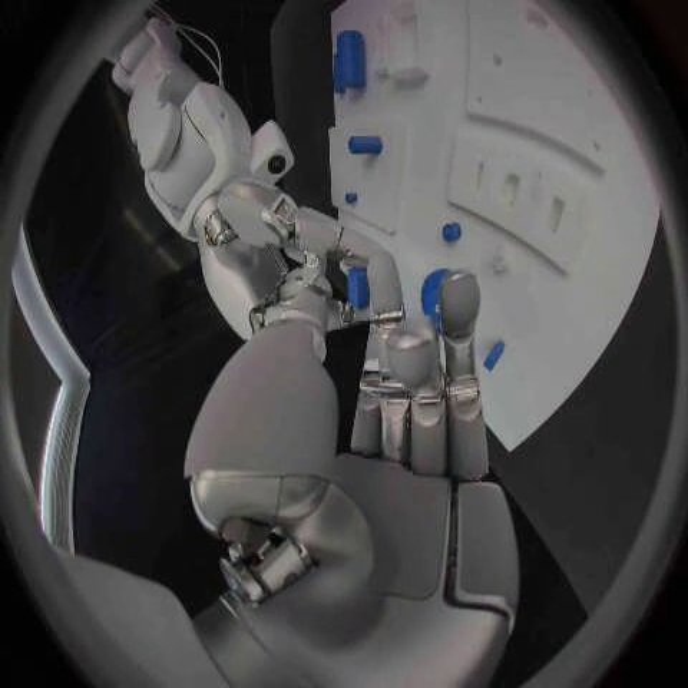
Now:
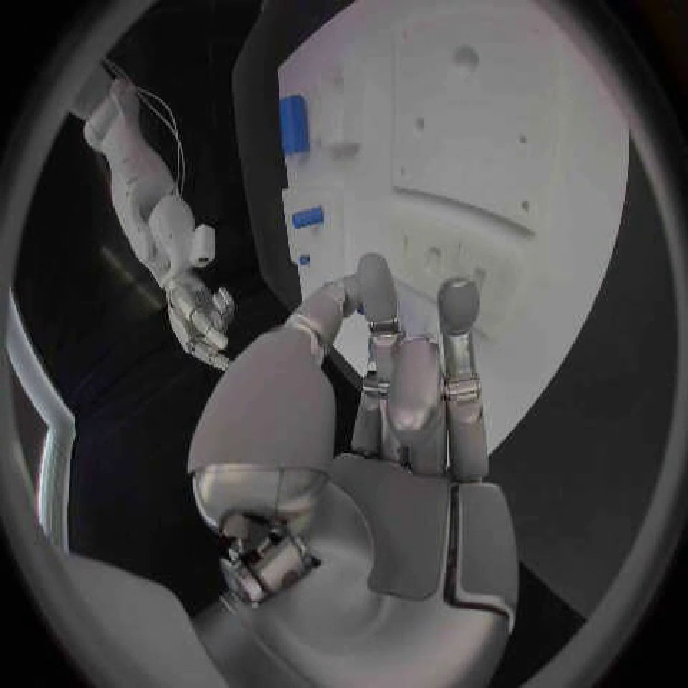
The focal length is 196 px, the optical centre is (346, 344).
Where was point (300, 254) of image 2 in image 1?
[346, 192]
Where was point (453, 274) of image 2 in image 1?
[532, 203]
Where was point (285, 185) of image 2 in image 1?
[333, 123]
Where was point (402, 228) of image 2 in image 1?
[475, 155]
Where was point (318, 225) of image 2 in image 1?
[374, 157]
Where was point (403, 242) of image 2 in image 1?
[477, 170]
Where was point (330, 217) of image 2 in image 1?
[390, 146]
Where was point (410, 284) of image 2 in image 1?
[483, 214]
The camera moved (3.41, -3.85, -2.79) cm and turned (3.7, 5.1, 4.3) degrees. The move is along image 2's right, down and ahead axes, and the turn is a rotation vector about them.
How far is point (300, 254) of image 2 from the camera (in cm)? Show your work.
In image 1: (346, 192)
Lens distortion: too large to triangulate
Depth by eye ≈ 25.9 cm
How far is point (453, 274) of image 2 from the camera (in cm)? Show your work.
In image 1: (532, 203)
Lens distortion: too large to triangulate
Depth by eye ≈ 12.4 cm
